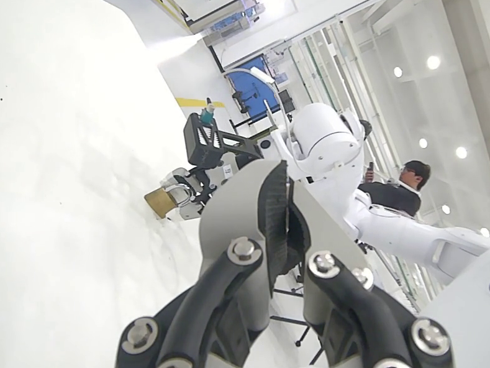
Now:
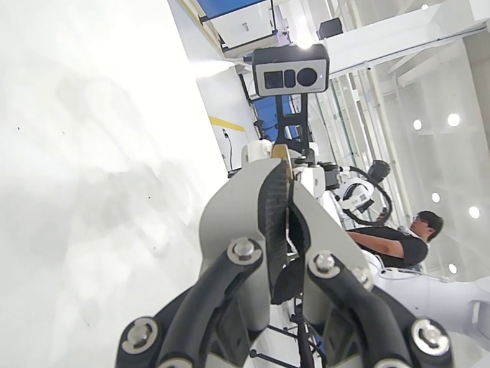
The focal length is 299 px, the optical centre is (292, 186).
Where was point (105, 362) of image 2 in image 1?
hidden
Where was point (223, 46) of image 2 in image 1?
[187, 20]
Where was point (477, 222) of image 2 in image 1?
[465, 162]
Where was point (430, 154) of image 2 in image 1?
[414, 100]
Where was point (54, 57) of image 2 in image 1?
[60, 134]
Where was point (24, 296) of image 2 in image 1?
[94, 319]
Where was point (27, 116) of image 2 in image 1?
[58, 193]
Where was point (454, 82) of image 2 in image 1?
[429, 24]
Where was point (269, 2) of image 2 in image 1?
out of view
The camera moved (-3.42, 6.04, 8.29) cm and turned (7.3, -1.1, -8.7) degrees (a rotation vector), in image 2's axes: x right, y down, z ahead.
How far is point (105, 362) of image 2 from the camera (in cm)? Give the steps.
In image 1: hidden, so can't triangulate
Estimated depth ≈ 21.5 cm
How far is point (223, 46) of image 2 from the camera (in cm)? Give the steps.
In image 1: (187, 20)
Lens distortion: small
Corrected for the turn = (187, 20) rotated by (-7.3, 1.1, 8.7) degrees = (221, 55)
Shift in y = 55 − 46 = 9 px, too small to triangulate
Estimated depth ≈ 459.4 cm
